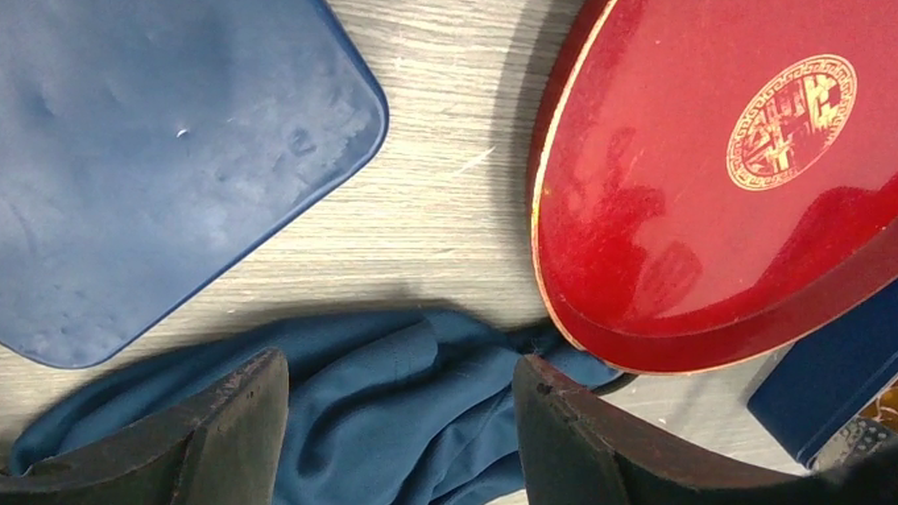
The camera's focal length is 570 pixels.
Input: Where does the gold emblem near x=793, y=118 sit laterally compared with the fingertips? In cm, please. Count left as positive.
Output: -19.4
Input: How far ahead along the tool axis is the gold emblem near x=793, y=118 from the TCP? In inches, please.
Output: 6.4
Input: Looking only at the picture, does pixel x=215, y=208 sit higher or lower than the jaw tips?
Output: Higher.
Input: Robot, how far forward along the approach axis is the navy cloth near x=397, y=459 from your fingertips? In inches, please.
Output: 1.6
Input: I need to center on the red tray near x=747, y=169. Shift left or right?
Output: right
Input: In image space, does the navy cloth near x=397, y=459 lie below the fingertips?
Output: Yep.
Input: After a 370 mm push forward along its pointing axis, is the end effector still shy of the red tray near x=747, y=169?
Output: Nope.
